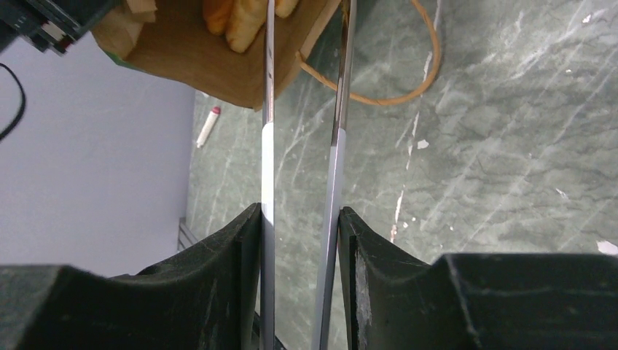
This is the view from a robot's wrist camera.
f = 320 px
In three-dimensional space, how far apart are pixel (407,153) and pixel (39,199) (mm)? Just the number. 600
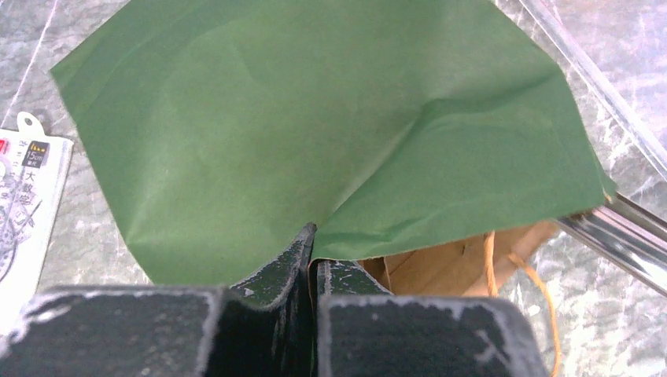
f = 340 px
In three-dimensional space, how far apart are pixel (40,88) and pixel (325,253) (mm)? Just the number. 370
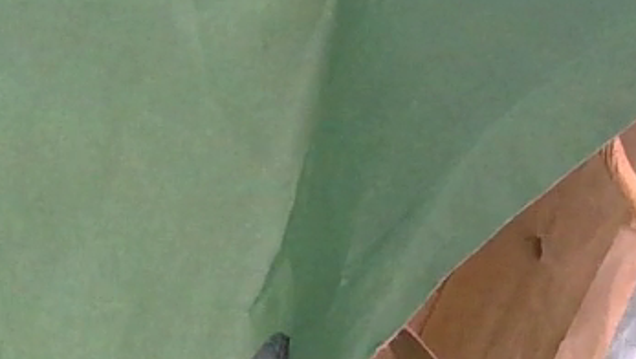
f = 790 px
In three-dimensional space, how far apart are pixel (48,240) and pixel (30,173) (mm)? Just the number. 19
